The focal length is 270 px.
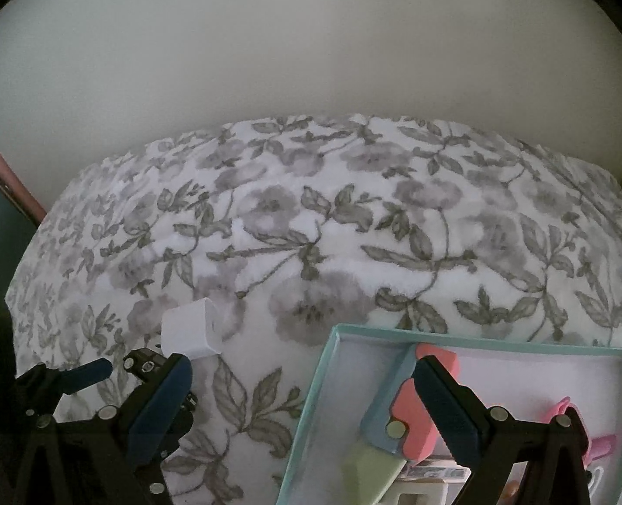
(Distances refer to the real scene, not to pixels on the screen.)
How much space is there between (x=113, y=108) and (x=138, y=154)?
0.511 feet

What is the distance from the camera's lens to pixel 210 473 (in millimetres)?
133

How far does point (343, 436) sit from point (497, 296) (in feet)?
0.498

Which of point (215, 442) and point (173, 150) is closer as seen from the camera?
point (215, 442)

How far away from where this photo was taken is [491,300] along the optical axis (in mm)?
168

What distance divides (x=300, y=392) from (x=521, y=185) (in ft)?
1.003

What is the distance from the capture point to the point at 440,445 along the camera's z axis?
0.399ft

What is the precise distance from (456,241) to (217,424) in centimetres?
23.5

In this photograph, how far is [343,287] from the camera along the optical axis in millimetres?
193

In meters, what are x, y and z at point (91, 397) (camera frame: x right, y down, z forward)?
(-0.224, 0.142, 0.175)

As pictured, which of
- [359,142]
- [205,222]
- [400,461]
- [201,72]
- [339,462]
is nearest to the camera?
[400,461]

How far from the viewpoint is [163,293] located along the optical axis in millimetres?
227

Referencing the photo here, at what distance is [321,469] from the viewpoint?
0.128 m

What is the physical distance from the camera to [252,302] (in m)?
0.207

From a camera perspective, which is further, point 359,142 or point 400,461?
point 359,142

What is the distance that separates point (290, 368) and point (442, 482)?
0.127m

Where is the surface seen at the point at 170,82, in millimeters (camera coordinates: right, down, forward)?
(-251, -322, 372)

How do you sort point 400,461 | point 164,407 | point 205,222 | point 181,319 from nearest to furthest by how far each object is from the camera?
point 164,407, point 400,461, point 181,319, point 205,222

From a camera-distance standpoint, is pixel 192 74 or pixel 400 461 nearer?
pixel 400 461

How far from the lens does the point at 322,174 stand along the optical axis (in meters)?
0.277

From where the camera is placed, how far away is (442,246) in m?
0.201

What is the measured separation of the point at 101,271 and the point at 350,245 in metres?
0.308

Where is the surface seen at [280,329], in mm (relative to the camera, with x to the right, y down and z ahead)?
(-23, 56, 191)
